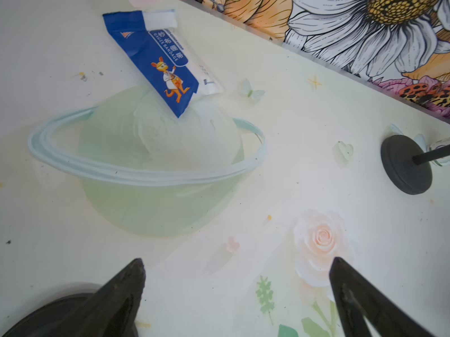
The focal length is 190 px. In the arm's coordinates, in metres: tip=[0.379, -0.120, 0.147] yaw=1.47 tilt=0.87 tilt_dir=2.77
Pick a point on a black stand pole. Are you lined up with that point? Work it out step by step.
Black stand pole: at (405, 160)
Where the gripper would land if lowered vertically: (203, 252)
Offset right in the image ≈ 0.387 m
Offset up in the image ≈ 0.147 m
Image right, in the arm's axes = (cos(yaw), sin(yaw)) = (cos(1.47), sin(1.47)) = (0.101, 0.995)
Image up, in the arm's axes = (-sin(yaw), cos(yaw)) = (-0.995, 0.101)
Move = offset right * image right + offset up * image up = 0.387 * (0.101, 0.995) + 0.147 * (-0.995, 0.101) = (-0.107, 0.400) m
Target = tip + move = (0.379, -0.120) + (-0.107, 0.400) = (0.272, 0.280) m
Distance to move = sqrt((-0.107)^2 + 0.400^2) = 0.414 m
Lined up (within 0.02 m)? 0.414 >= 0.02, so no
